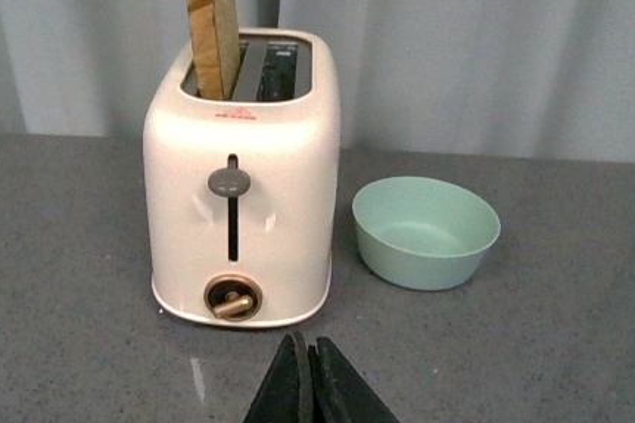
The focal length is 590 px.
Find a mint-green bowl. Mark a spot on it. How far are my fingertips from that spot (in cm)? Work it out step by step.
Where the fingertips would meet: at (301, 356), depth ≈ 10.2 cm
Mint-green bowl: at (425, 232), depth ≈ 54.1 cm
Ahead = object depth − fingertip depth = 54.1 − 10.2 = 43.9 cm
Right of the fingertips ≈ 15.2 cm
Down from the fingertips ≈ -2.2 cm
Straight-line distance = √(ahead² + right² + down²) = √(43.9² + 15.2² + (-2.2)²) = 46.5 cm
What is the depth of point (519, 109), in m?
0.66
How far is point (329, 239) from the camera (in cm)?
40.3
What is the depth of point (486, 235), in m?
0.48
